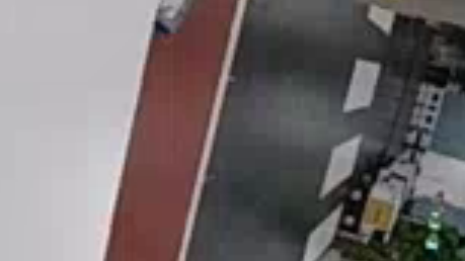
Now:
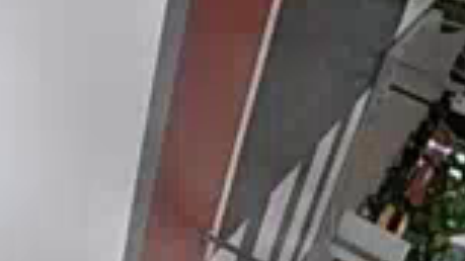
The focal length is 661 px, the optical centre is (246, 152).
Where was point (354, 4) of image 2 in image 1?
[256, 250]
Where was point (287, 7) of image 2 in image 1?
[193, 258]
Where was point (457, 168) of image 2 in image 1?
out of view
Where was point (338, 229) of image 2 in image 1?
out of view
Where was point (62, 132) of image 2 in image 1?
out of view
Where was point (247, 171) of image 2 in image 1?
out of view
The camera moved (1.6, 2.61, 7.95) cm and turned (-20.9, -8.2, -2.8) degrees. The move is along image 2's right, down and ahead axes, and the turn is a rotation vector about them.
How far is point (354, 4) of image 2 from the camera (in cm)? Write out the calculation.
Match in image 1: (256, 250)
Lens distortion: small
Without the rotation = (256, 250) rotated by (20.9, 8.2, 2.8) degrees = (354, 8)
Parallax in y = 8 - 4 = 4 px, too small to triangulate
Depth ≈ 459.3 cm
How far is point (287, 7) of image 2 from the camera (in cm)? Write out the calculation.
Match in image 1: (193, 258)
Lens distortion: small
Without the rotation = (193, 258) rotated by (20.9, 8.2, 2.8) degrees = (290, 13)
Parallax in y = 13 - 7 = 6 px, too small to triangulate
Depth ≈ 338.3 cm
